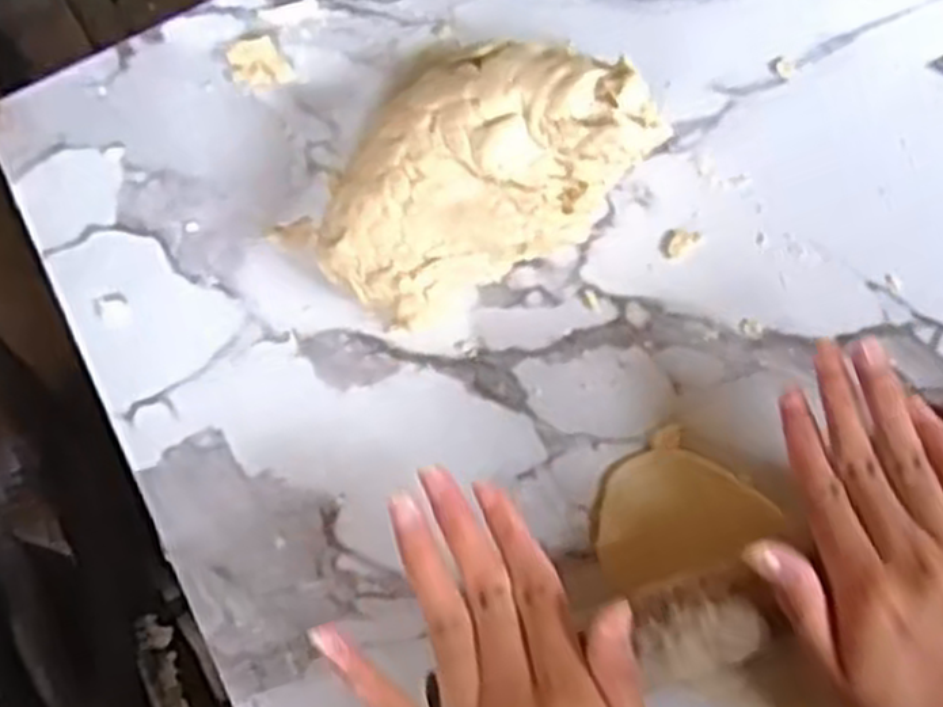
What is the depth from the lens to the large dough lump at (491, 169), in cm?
45.2
